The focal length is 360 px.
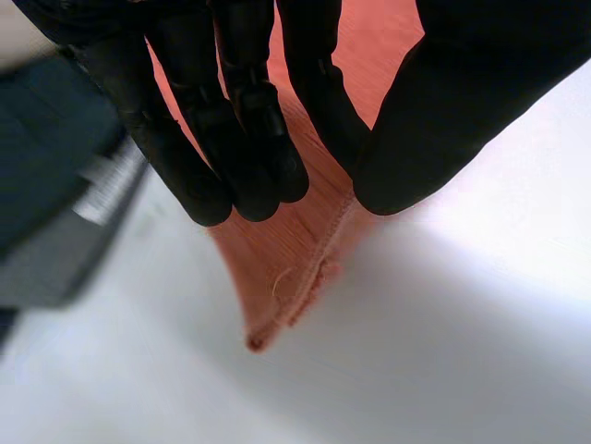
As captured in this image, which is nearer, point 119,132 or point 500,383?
point 500,383

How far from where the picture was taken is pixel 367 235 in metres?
0.206

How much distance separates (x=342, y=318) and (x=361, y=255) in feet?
0.119

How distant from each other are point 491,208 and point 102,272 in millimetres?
238

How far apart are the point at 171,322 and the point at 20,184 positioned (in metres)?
0.130

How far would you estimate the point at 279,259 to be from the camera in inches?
8.43

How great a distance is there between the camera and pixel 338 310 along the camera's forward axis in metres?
0.200

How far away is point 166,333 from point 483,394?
17.6cm

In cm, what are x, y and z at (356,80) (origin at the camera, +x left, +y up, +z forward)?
(-3.8, 9.0, 22.5)

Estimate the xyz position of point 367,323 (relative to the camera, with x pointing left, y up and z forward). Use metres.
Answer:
(-0.039, -0.053, 0.195)

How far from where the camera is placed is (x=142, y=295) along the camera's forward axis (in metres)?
0.226

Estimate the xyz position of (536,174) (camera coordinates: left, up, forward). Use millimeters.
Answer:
(-131, 28, 196)

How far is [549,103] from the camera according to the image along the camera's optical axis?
20.4 cm

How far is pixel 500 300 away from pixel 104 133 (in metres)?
0.260

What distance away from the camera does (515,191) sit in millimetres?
196

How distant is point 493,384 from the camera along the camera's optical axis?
0.586 feet

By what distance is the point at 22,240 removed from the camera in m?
0.220

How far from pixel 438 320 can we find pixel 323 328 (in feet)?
0.199

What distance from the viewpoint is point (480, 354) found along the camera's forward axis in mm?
182
